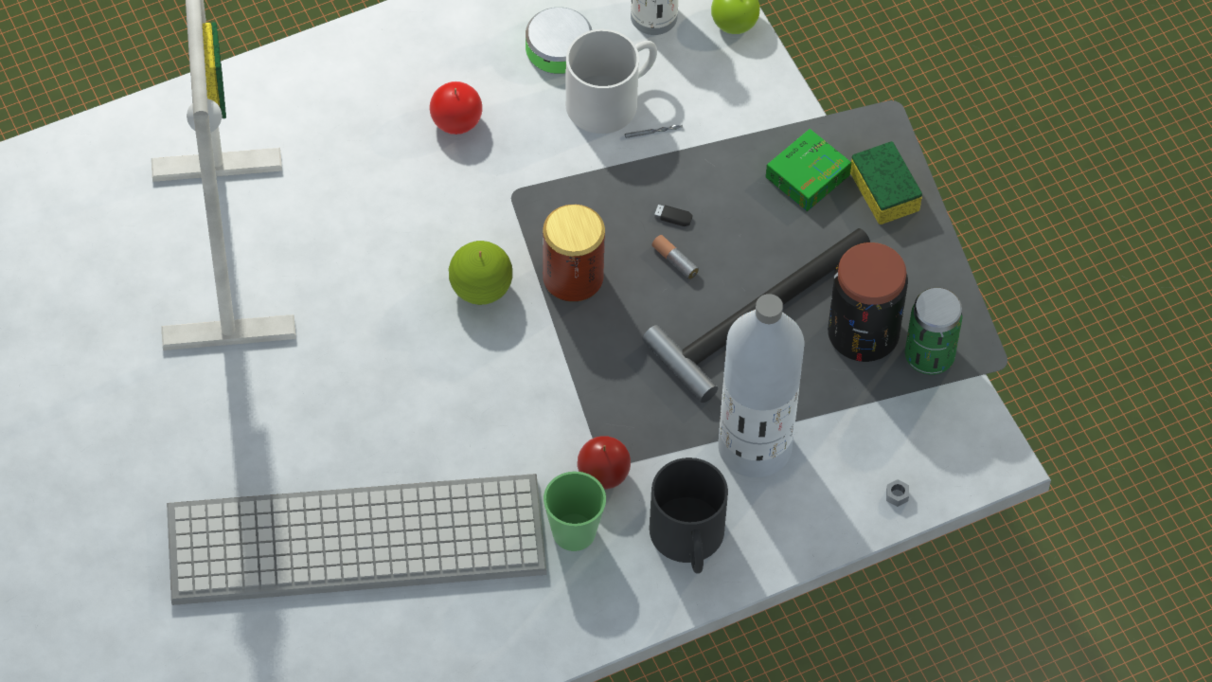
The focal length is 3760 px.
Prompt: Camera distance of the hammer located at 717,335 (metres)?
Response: 4.51m

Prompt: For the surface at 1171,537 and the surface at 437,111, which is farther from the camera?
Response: the surface at 1171,537

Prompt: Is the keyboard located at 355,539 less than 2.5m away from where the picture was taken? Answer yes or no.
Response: no

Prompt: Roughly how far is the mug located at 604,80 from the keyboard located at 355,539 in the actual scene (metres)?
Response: 0.73m

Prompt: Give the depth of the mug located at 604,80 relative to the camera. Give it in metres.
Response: 4.73m

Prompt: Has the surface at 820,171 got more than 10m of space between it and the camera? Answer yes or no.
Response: no

